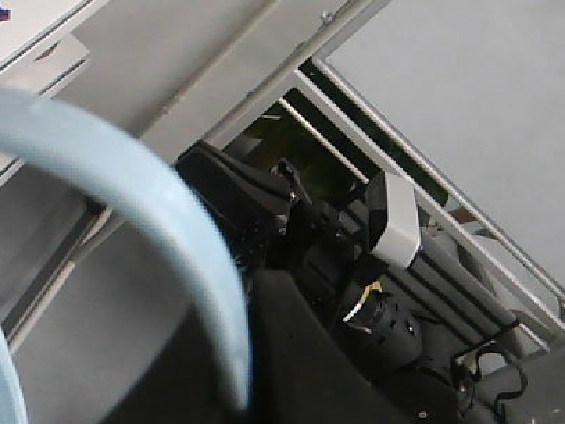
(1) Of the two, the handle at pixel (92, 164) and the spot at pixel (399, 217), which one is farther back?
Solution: spot at pixel (399, 217)
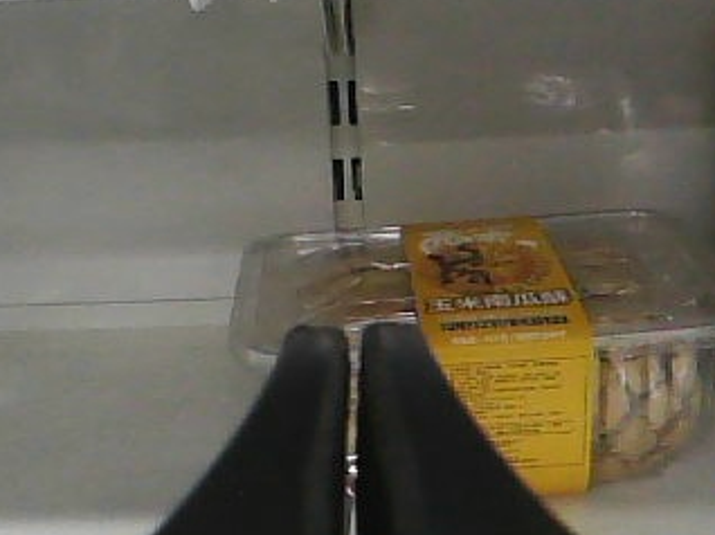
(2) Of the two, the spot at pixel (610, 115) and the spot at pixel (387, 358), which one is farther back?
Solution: spot at pixel (610, 115)
